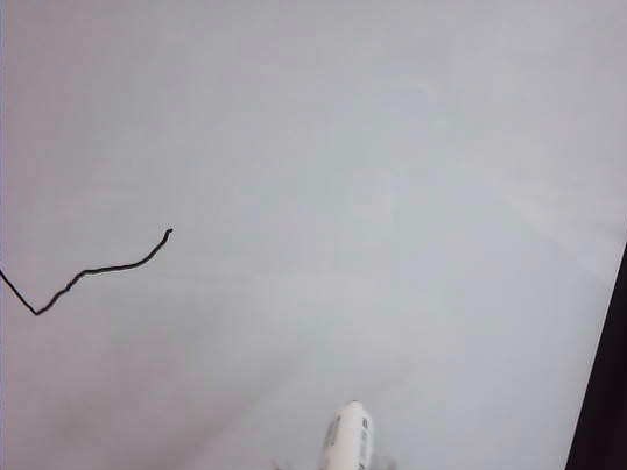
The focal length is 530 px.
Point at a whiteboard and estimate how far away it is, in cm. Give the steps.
Position in the image: (396, 185)
Edges: (13, 279), (613, 279)
Apparent size = 613 - 13 = 600 px
Actual size ~ 34.4 cm
Distance from the camera = focal length * actual size / apparent size = 530 * 34.4 / 600 = 30.4 cm
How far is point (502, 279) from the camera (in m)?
0.294
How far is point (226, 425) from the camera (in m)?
0.331
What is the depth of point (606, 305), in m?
0.296
